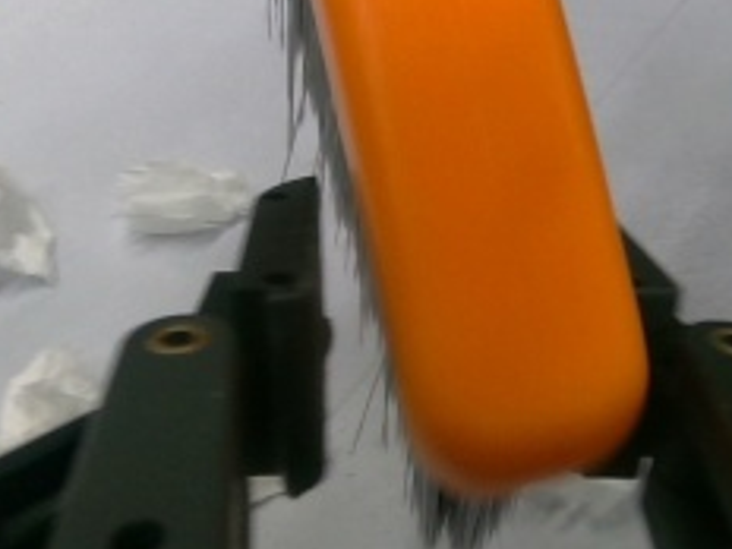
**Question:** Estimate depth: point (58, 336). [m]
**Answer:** about 0.207 meters

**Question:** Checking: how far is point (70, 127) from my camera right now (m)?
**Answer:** about 0.270 meters

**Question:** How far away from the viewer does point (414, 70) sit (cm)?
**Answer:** about 7.7 centimeters

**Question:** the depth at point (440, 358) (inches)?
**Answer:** about 2.7 inches

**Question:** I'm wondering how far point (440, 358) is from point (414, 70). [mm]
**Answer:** about 32 millimeters

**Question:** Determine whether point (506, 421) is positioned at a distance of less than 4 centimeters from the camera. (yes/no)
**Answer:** no

